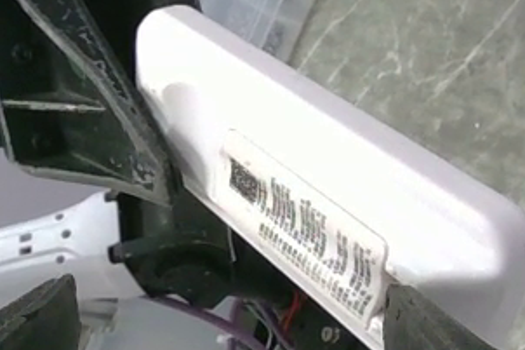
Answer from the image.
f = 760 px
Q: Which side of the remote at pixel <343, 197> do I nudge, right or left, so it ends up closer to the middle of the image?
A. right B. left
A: A.
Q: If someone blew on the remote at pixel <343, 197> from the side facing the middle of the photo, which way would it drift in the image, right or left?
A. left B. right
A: B.
